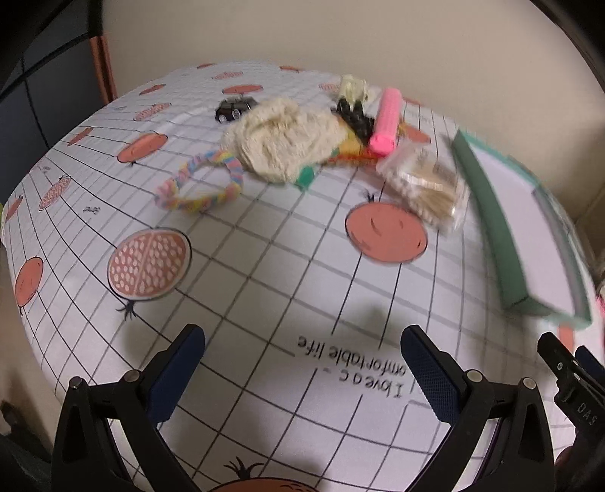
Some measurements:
The camera sees the black toy car at 235,108 at a depth of 223 millimetres.
The camera depth at the surface at 454,234 is 175 millimetres.
The tablecloth at 272,272 has a depth from the camera of 140 millimetres.
distance from the surface at 325,238 to the surface at 141,323 is roughly 133 millimetres
The surface at 391,232 sits 166 millimetres from the camera.
The pink highlighter at 386,121 is farther from the camera than the surface at 141,323 by 76 millimetres.
